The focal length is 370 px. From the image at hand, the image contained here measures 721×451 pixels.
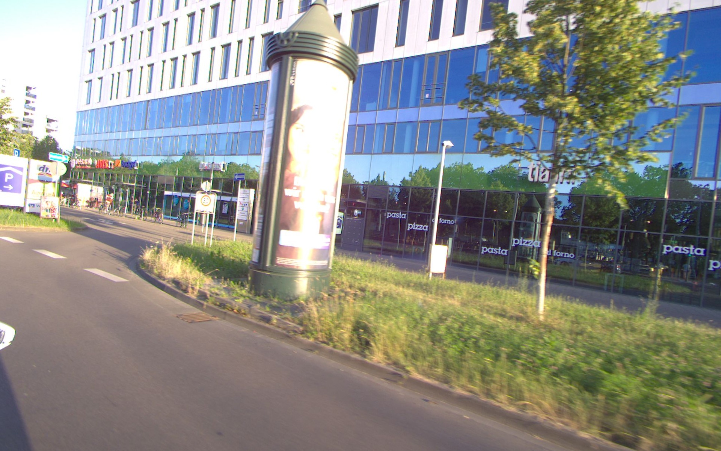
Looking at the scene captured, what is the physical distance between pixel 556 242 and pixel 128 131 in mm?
39964

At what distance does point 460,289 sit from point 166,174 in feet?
104

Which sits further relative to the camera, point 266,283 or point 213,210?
point 213,210

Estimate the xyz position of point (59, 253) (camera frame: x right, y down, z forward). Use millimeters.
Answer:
(-7697, 428, 9414)

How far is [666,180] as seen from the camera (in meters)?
14.1

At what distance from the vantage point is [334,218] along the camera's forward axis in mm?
6861

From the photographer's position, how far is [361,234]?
21.6 meters

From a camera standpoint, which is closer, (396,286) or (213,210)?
(396,286)

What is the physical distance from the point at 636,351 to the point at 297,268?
5.24 metres

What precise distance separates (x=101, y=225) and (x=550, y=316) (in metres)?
24.0

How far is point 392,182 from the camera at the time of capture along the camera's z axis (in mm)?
20543

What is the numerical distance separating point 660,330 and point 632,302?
21.9ft

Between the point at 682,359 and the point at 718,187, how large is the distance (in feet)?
40.9

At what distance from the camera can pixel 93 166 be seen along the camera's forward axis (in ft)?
136

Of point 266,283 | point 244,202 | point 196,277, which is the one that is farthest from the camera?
point 244,202

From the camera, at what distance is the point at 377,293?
22.8 feet

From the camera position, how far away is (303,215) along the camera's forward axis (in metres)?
6.32

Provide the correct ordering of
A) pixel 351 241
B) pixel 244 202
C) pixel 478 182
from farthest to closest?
pixel 244 202
pixel 351 241
pixel 478 182

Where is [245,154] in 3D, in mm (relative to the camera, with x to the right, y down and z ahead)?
(-8581, -5718, 27261)

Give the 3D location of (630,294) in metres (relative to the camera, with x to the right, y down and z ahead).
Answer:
(10.59, 2.24, 14.62)

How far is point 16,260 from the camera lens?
781cm

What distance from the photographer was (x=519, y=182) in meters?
17.0
